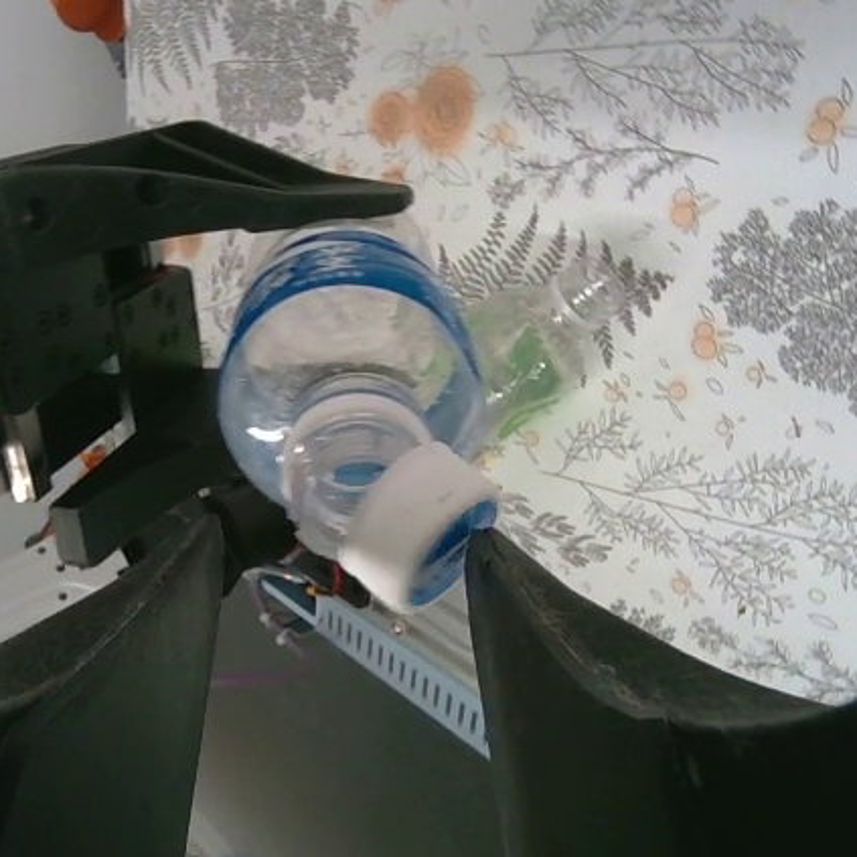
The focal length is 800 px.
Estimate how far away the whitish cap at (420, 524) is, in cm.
15.0
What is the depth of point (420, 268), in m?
0.184
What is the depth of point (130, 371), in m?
0.249
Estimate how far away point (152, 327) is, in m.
0.260
